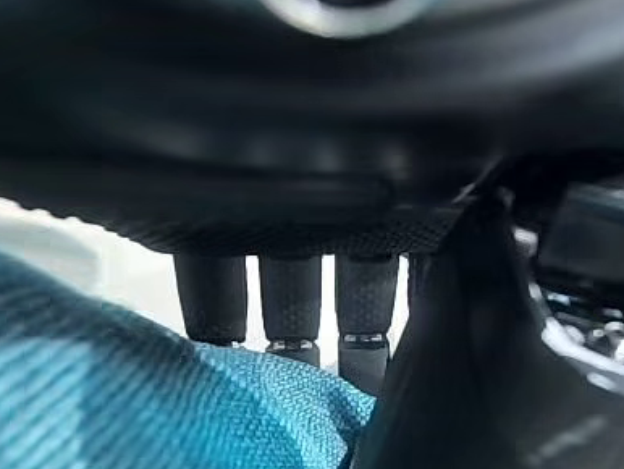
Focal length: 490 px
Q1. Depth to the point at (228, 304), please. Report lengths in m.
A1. In this image, the depth of the point at (228, 304) is roughly 0.135 m.

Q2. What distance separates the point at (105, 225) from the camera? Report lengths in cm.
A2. The point at (105, 225) appears at a camera distance of 7.8 cm.

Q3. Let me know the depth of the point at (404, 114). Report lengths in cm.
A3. The point at (404, 114) appears at a camera distance of 5.6 cm.

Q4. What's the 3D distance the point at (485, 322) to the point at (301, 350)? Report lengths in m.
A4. The distance separating the point at (485, 322) and the point at (301, 350) is roughly 0.090 m.

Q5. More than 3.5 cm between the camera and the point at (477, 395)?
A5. yes

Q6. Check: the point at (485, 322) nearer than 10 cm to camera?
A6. yes

